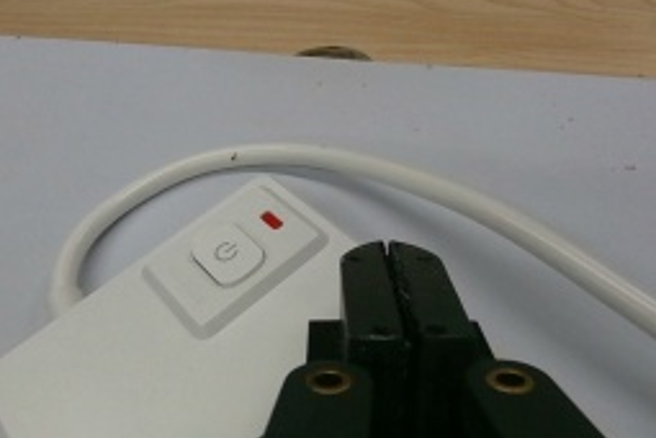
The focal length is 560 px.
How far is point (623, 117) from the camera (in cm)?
18.0
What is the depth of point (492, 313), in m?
0.14
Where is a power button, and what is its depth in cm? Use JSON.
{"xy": [227, 253], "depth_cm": 13.3}
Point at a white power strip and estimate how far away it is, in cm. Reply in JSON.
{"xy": [147, 377], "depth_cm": 11.8}
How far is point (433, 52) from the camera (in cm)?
25.2
